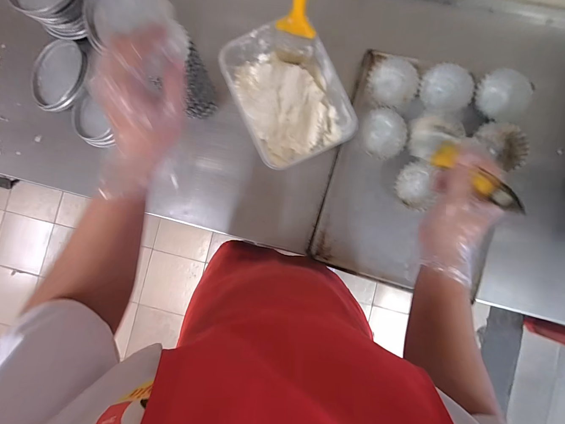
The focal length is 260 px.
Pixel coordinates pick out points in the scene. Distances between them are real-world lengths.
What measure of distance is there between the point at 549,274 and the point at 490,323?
110.1 centimetres

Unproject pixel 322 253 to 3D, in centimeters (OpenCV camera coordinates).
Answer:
(8.2, 8.5, 53.8)

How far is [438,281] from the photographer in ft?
1.114

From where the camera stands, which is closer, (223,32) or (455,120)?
(455,120)

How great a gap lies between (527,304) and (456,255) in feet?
1.332

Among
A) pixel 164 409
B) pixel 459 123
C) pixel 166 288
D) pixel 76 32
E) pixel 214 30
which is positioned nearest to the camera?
pixel 164 409

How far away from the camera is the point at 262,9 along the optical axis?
2.229 ft

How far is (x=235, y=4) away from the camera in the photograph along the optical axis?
67.3cm

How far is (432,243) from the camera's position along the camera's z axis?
13.55 inches

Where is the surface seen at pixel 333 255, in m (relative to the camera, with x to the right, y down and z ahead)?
(0.103, 0.089, 0.538)

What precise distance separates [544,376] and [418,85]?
5.911ft

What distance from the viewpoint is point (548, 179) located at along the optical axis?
1.794ft

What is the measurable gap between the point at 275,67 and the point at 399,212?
15.41 inches

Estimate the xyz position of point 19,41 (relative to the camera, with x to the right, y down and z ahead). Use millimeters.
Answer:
(-652, -423, 652)

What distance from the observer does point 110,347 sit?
25.5cm

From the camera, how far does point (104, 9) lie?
52.6 cm

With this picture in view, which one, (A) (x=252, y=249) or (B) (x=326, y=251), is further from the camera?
(A) (x=252, y=249)

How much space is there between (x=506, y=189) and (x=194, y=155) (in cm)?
53.2

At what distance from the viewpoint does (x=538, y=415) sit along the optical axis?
54.70 inches

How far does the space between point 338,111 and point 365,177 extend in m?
0.146

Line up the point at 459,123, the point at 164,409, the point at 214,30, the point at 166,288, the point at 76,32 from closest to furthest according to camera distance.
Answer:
the point at 164,409, the point at 459,123, the point at 76,32, the point at 214,30, the point at 166,288

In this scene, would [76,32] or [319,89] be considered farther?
[76,32]

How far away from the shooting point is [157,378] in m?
0.195
